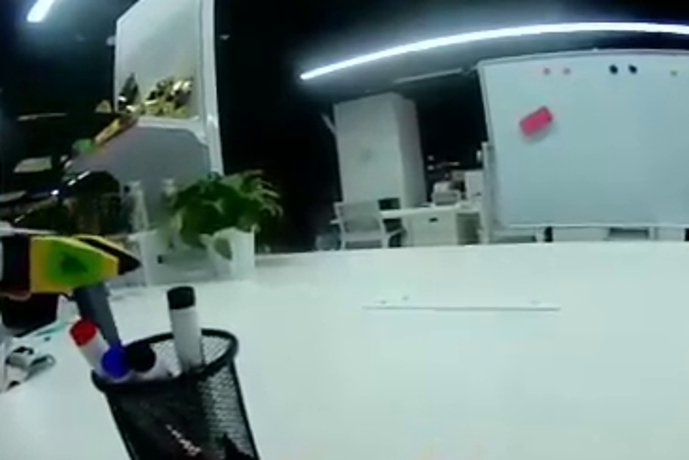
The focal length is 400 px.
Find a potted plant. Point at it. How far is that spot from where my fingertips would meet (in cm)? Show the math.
Where the fingertips would meet: at (394, 441), depth ≈ 12.8 cm
Potted plant: at (217, 213), depth ≈ 100.3 cm
Forward = object depth - fingertip depth = 100.3 - 12.8 = 87.5 cm
Right of the fingertips ≈ -39.6 cm
Down from the fingertips ≈ -23.1 cm
Straight-line distance = √(forward² + right² + down²) = √(87.5² + (-39.6)² + (-23.1)²) = 98.8 cm
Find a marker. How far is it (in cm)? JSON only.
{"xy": [183, 315], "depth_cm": 16.8}
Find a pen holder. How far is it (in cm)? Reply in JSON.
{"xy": [183, 425], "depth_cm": 17.2}
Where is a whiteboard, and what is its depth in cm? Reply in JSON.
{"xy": [631, 151], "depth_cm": 100.9}
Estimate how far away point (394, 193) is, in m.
5.989
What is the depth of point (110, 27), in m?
2.355
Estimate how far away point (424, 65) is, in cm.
484.9
